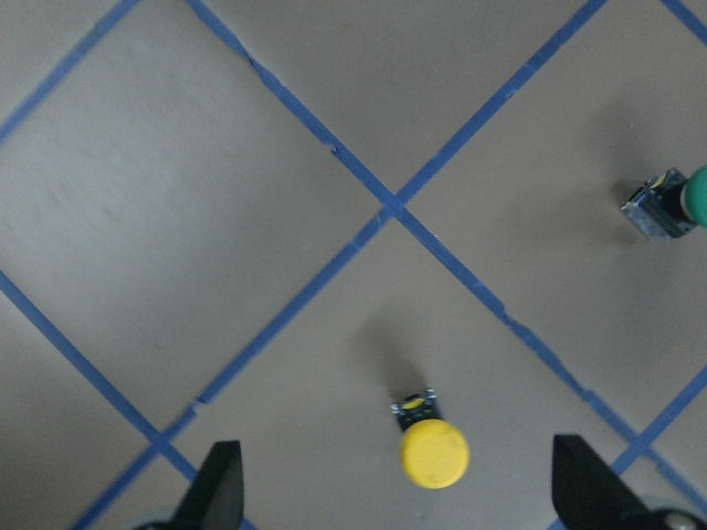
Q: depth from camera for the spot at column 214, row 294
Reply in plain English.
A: The spot at column 214, row 294 lies at roughly 37.1 cm from the camera.
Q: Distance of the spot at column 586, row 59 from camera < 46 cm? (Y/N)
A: Y
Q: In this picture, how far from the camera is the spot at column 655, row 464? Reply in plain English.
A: The range from the camera to the spot at column 655, row 464 is 35.9 cm.
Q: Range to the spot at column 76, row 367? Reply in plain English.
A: The camera sees the spot at column 76, row 367 at a depth of 37.5 cm.
